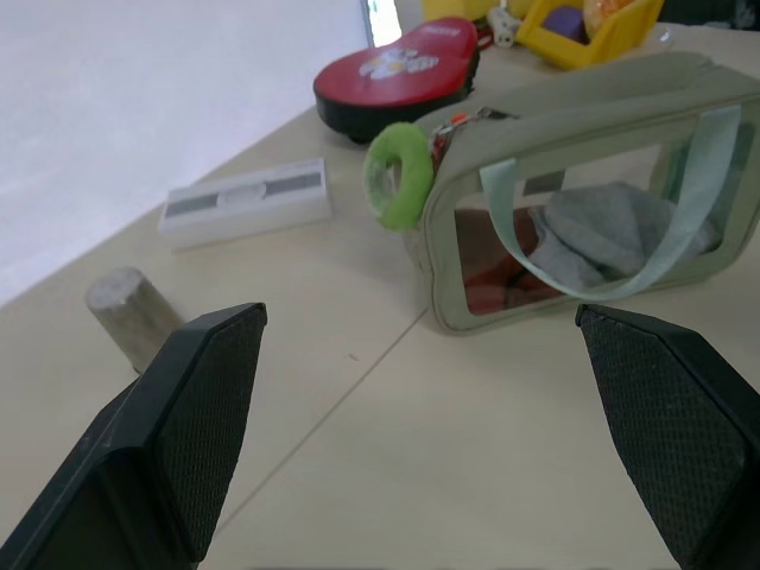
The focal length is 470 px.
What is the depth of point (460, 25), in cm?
58.8
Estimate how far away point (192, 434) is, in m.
0.07
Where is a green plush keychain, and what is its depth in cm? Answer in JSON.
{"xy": [399, 175], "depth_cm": 30.8}
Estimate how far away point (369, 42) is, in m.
0.81
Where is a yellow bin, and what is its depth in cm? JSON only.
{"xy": [589, 27], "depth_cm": 59.2}
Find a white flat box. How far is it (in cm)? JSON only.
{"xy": [246, 201], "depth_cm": 49.3}
